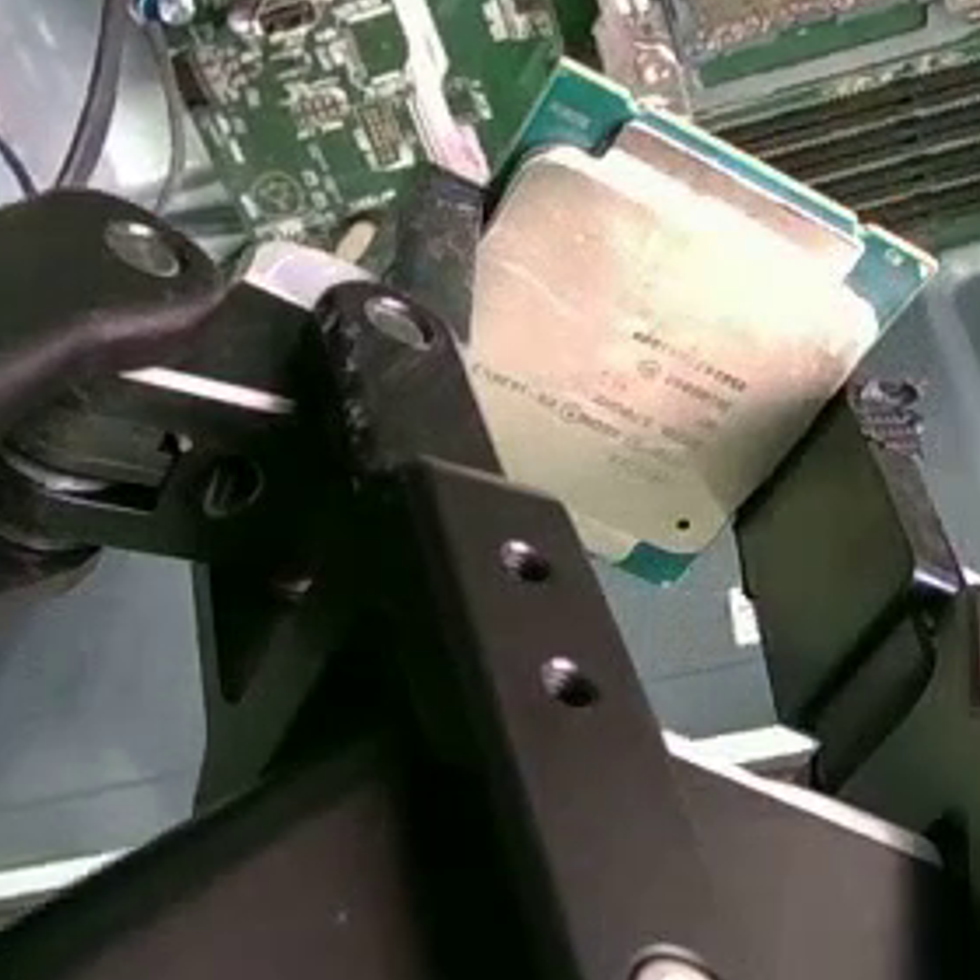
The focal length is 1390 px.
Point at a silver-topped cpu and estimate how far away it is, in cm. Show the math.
Position in the image: (656, 362)
Opposite edges: (478, 247), (806, 428)
Size in pixels = √((806 − 478)² + (428 − 247)²) = 375 px
Real size ≈ 4.2 cm
Distance = focal length × real size ÷ size in pixels = 1390 × 4.2 ÷ 375 = 15.6 cm
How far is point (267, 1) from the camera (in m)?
0.31
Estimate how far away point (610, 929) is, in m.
0.07
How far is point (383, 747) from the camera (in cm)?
7.9
